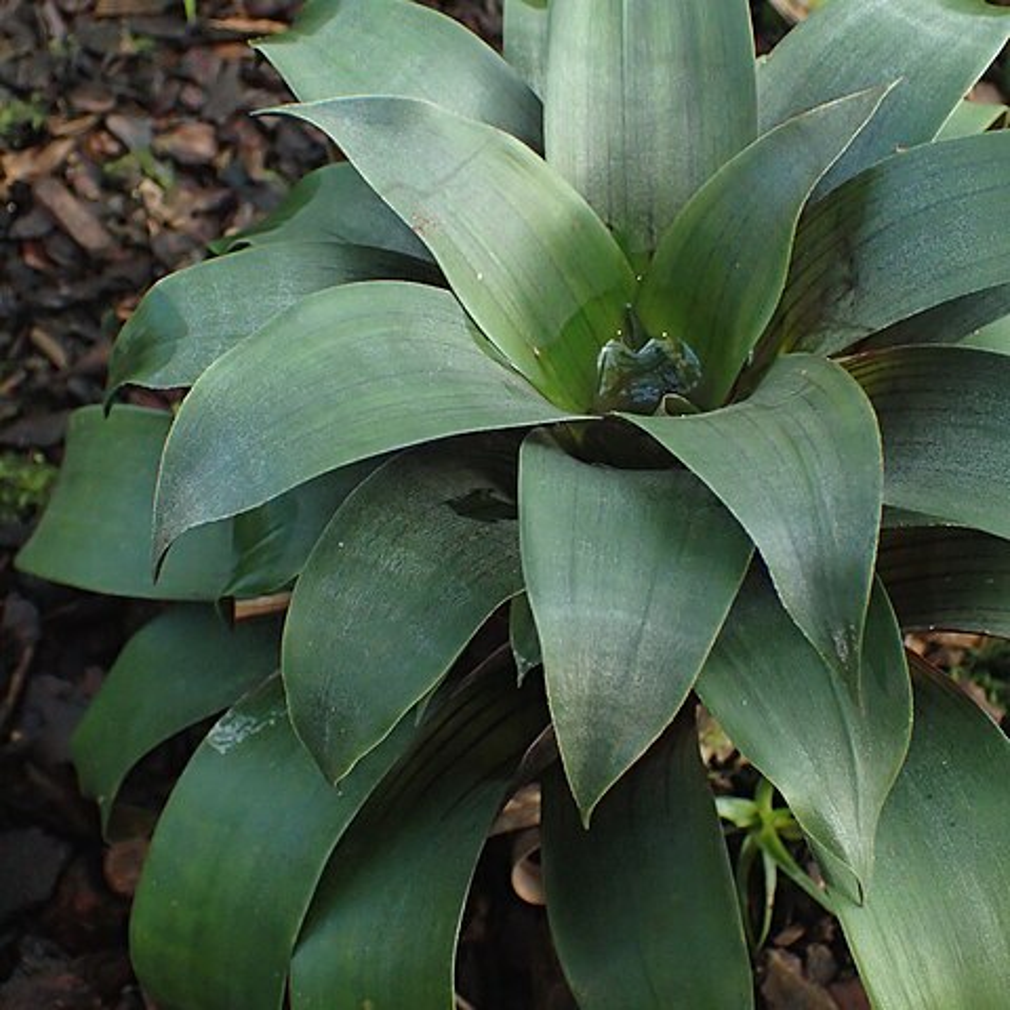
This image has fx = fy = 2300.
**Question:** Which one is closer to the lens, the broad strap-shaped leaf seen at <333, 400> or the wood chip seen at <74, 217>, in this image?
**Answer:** Checking the broad strap-shaped leaf seen at <333, 400> against the wood chip seen at <74, 217>, the one with less depth is the broad strap-shaped leaf.

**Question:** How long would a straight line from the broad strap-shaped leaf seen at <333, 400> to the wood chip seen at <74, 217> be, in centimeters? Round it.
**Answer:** Measured point to point, the broad strap-shaped leaf seen at <333, 400> and the wood chip seen at <74, 217> are 55 cm apart.

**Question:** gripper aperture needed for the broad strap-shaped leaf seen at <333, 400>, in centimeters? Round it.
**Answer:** Edge to edge, the broad strap-shaped leaf seen at <333, 400> spans 6 cm.

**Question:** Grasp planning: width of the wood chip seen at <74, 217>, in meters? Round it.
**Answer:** Width-wise, the wood chip seen at <74, 217> comes in at 0.02 m.

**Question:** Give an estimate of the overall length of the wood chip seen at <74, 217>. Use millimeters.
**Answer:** The real-world length of the wood chip seen at <74, 217> comes to approximately 57 mm.

